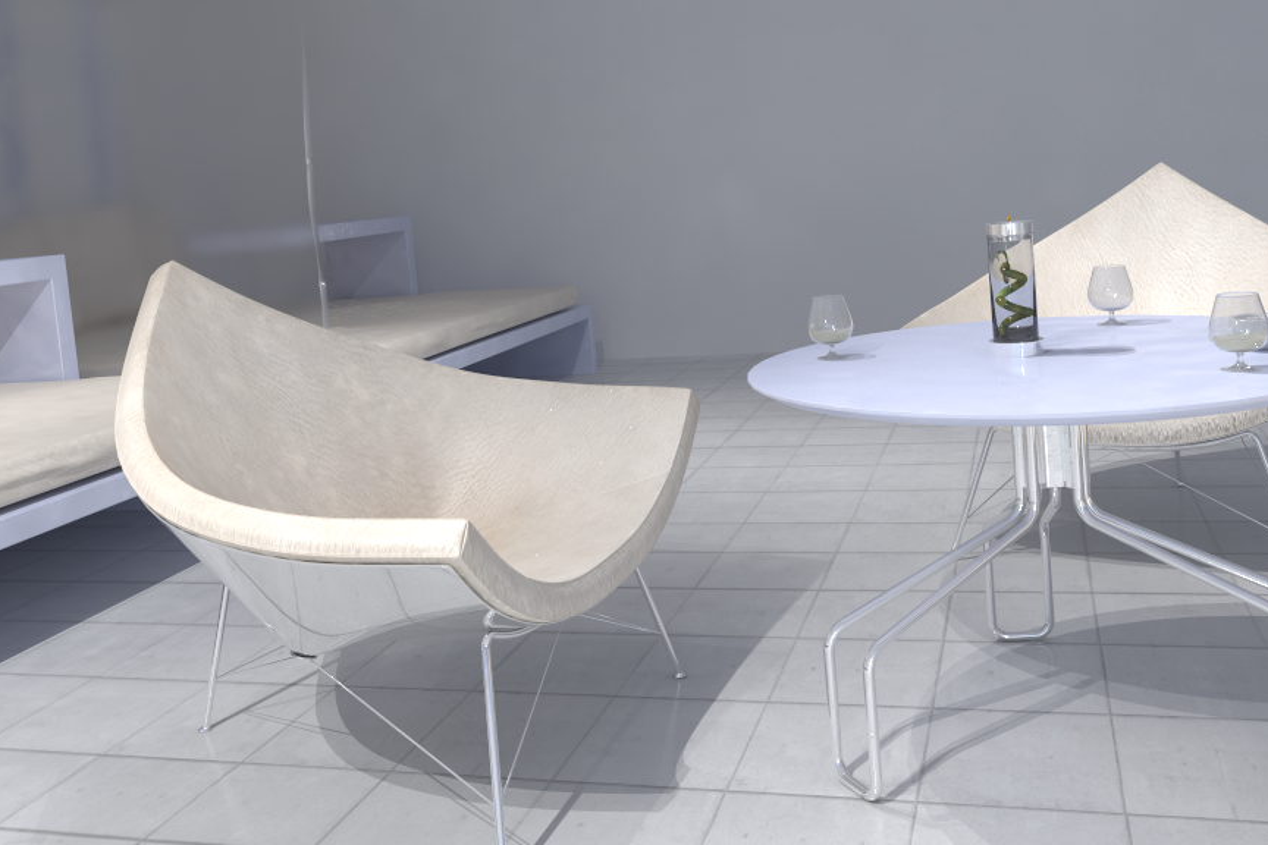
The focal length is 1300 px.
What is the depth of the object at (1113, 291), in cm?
203.3
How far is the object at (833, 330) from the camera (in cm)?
193.2
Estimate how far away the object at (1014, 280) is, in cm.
182.0
